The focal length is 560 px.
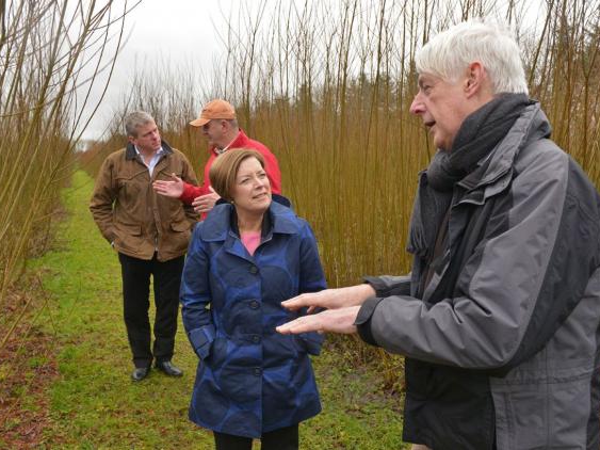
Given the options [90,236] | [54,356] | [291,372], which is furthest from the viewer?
[90,236]

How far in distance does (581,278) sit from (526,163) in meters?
0.25

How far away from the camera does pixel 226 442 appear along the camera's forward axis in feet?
7.01

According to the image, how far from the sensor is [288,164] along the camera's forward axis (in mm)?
4856

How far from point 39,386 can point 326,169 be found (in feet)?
8.83

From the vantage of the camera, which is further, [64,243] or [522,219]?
[64,243]

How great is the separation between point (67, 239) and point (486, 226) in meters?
10.5

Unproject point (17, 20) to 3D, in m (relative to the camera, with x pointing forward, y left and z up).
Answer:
(1.57, 0.78, 0.57)

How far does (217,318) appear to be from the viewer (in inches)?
85.8

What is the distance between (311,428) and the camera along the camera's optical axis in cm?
354

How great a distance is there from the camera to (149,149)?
3907mm

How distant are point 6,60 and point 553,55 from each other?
89.1 inches

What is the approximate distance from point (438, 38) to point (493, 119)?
25 cm

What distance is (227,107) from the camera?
3727 mm

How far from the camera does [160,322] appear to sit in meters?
4.05

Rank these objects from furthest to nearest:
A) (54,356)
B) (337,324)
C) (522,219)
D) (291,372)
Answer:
(54,356)
(291,372)
(337,324)
(522,219)

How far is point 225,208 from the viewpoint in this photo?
89.3 inches

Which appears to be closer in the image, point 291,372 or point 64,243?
point 291,372

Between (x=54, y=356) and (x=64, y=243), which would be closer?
(x=54, y=356)

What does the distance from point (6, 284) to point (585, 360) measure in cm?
195

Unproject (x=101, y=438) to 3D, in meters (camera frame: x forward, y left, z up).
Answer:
(3.39, 1.19, -1.28)

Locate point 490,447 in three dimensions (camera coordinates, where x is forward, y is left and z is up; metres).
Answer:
(1.21, -0.41, -0.48)

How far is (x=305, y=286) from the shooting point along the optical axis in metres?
2.29
